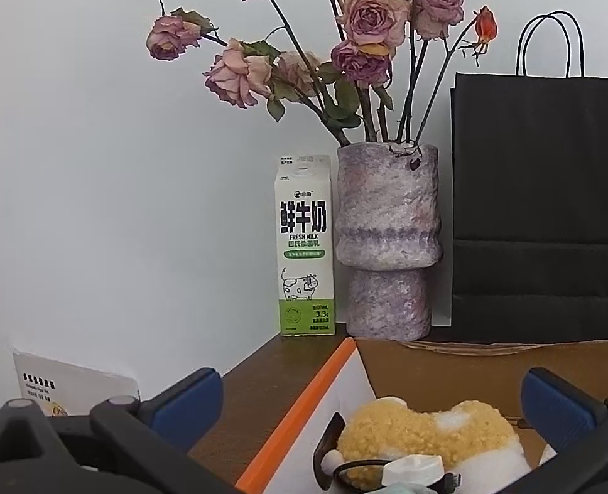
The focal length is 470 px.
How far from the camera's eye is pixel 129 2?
2.536 feet

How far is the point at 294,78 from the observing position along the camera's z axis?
1.901 feet

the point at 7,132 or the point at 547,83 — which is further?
the point at 7,132

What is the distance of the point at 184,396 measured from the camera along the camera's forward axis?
0.121 m

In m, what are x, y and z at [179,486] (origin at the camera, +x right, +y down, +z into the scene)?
(-0.021, 0.038, 0.067)

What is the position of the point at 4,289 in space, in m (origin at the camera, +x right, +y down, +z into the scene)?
(-0.741, 0.096, 0.979)

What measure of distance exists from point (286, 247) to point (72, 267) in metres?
0.533

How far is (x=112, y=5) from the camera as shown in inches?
31.00

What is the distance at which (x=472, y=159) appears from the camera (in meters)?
0.511

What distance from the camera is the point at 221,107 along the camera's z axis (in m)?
0.727

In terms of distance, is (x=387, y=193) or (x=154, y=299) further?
(x=154, y=299)

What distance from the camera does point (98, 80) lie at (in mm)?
811

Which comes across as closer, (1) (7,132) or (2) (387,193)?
(2) (387,193)

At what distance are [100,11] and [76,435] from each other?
950mm

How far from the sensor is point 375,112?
1.730ft

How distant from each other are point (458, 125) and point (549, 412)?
0.462m

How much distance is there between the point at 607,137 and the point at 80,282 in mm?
930
